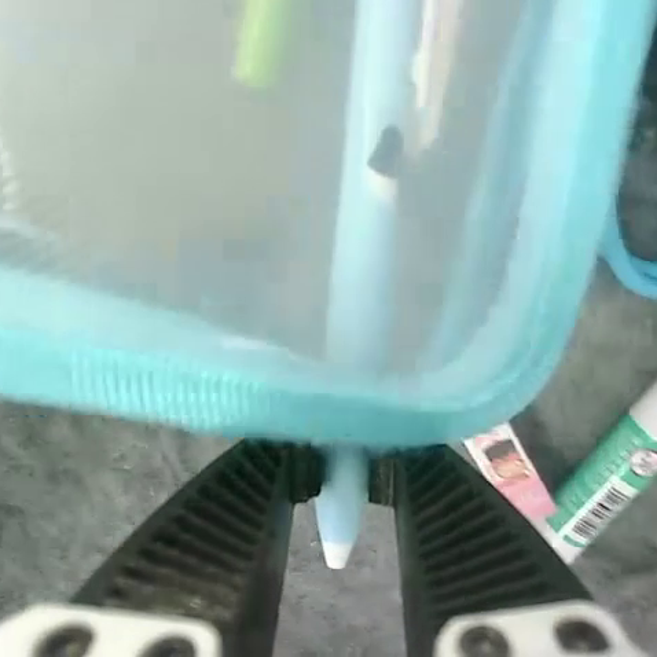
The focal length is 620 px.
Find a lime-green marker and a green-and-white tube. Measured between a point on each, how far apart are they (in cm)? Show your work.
Lime-green marker: at (260, 39), depth ~ 15.0 cm
Green-and-white tube: at (635, 462), depth ~ 19.8 cm
Difference in the image plane ~ 15.7 cm
Depth difference = 19.8 - 15.0 = 4.8 cm
Straight-line distance = sqrt(difference in the image plane**2 + depth difference**2) = sqrt(15.7**2 + 4.8**2) = 16.4 cm
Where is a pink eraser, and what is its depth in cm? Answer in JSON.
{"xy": [507, 465], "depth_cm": 20.0}
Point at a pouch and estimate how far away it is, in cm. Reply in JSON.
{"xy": [143, 204], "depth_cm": 15.6}
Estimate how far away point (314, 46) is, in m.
0.149
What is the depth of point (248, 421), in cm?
9.2
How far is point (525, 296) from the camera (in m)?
0.111
